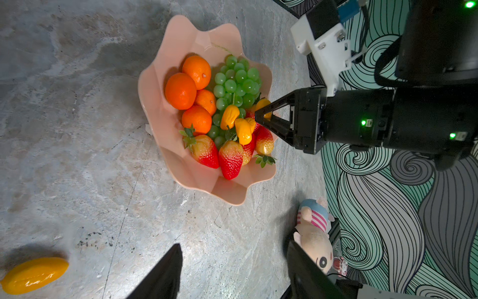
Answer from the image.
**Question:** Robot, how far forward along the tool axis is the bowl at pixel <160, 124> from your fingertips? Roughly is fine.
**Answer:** About 5 inches.

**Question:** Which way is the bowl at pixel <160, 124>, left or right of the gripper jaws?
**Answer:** Left.

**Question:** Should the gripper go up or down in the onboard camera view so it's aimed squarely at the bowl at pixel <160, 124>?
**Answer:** Up.

